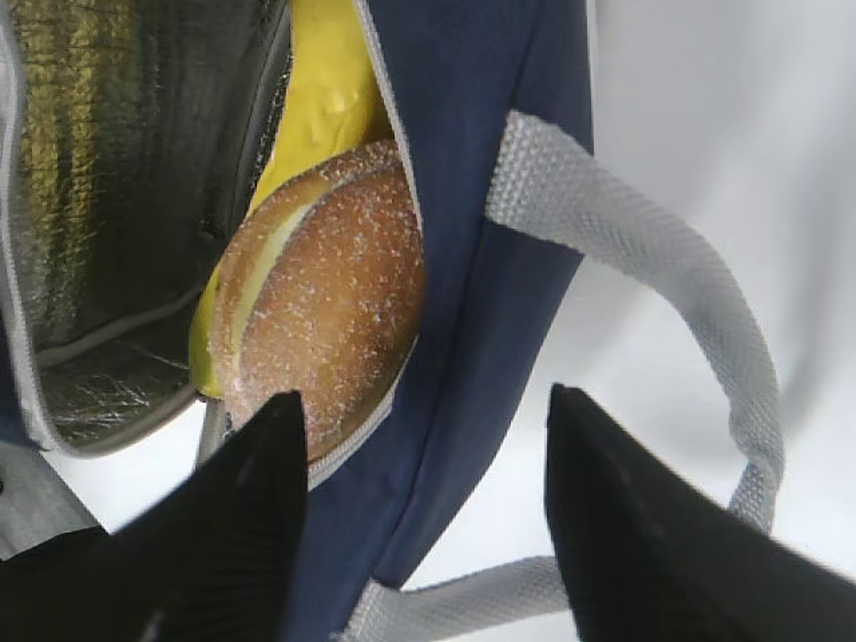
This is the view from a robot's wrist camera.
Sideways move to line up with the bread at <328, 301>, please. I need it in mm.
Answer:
Left 23 mm
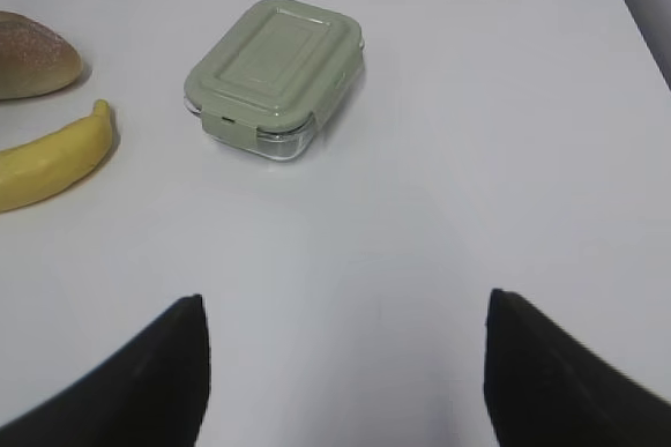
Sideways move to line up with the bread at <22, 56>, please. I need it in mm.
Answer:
Left 246 mm
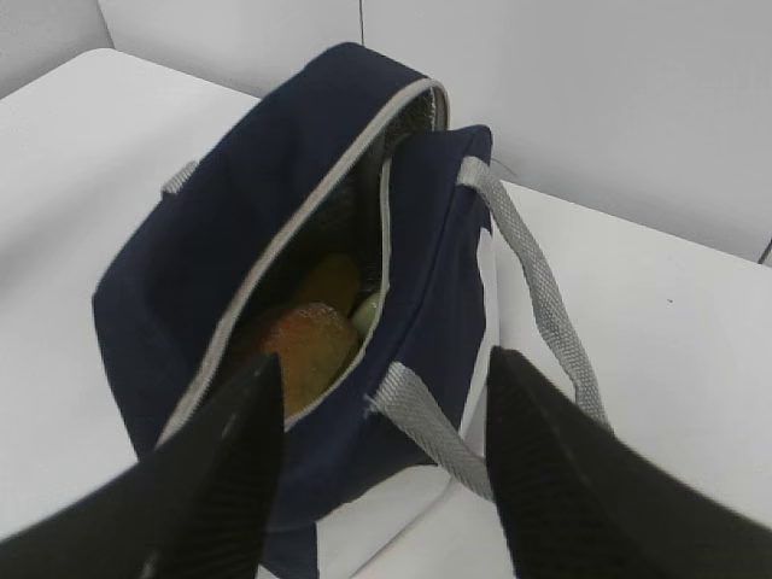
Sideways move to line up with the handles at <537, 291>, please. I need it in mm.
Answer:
Right 76 mm
